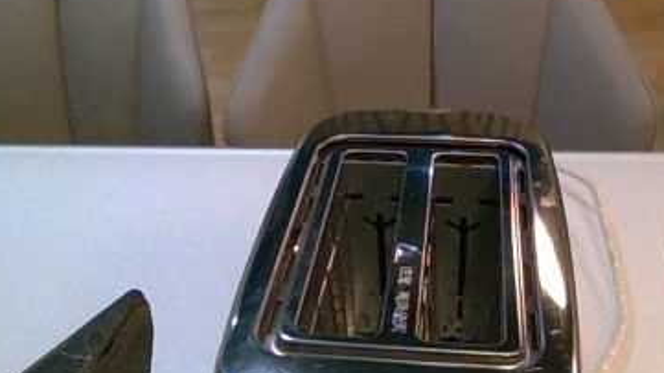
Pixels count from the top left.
The toaster at (401, 261) sits 24.4 cm from the gripper's fingertips.
